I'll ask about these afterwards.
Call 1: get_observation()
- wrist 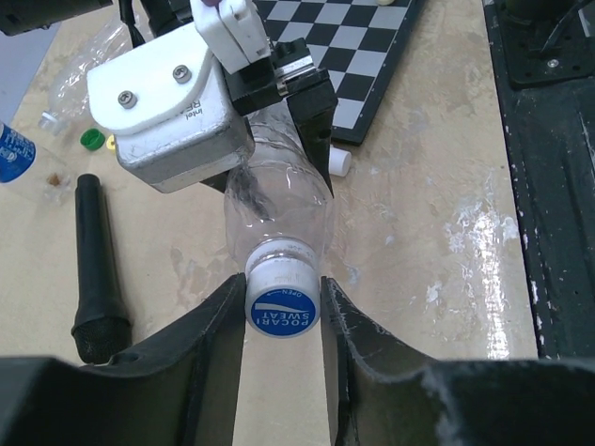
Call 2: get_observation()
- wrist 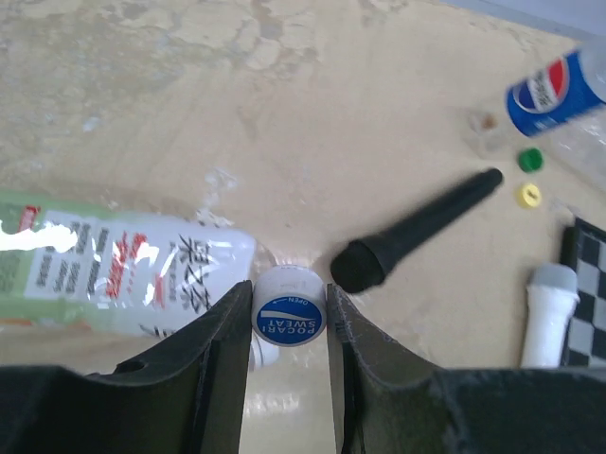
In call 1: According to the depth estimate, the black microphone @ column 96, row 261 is 38.2 cm from the camera.
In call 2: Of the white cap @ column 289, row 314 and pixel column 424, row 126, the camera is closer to the white cap @ column 289, row 314.
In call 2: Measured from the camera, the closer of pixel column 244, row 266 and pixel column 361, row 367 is pixel column 361, row 367.
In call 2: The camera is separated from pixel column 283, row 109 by 36.3 cm.
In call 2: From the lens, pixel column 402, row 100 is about 41.4 cm away.
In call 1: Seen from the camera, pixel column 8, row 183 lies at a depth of 42.3 cm.
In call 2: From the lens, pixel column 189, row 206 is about 32.0 cm away.
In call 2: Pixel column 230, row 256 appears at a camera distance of 25.7 cm.
